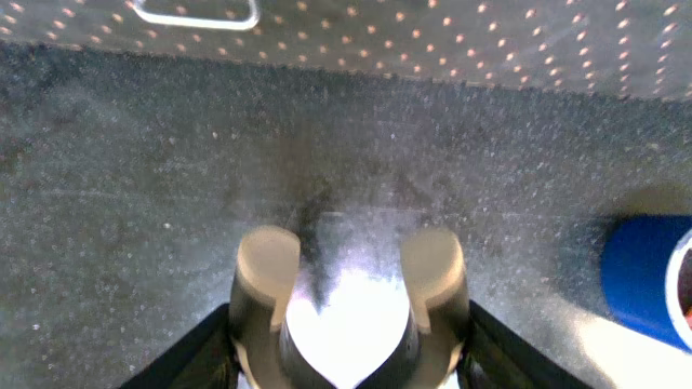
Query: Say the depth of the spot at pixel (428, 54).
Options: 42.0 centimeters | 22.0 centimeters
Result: 22.0 centimeters
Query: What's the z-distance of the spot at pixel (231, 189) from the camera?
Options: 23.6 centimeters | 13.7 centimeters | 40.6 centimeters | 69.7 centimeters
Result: 23.6 centimeters
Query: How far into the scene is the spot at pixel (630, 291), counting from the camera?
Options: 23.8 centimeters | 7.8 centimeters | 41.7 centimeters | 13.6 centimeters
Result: 23.8 centimeters
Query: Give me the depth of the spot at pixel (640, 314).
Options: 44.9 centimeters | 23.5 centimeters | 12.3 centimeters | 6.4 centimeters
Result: 23.5 centimeters
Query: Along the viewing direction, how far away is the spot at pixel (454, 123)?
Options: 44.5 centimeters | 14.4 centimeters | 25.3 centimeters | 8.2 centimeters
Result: 25.3 centimeters
